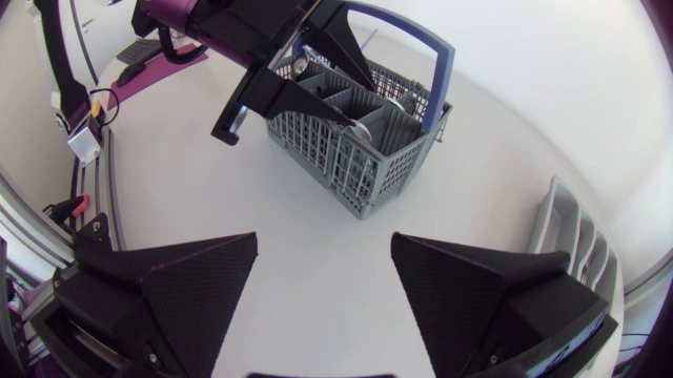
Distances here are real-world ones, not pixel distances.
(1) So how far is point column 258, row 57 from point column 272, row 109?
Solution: 38 millimetres
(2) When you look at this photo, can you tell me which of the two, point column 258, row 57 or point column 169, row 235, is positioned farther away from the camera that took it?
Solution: point column 169, row 235
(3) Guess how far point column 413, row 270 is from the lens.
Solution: 83 millimetres
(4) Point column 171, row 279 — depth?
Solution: 45 millimetres
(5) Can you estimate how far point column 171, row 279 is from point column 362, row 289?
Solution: 230 millimetres
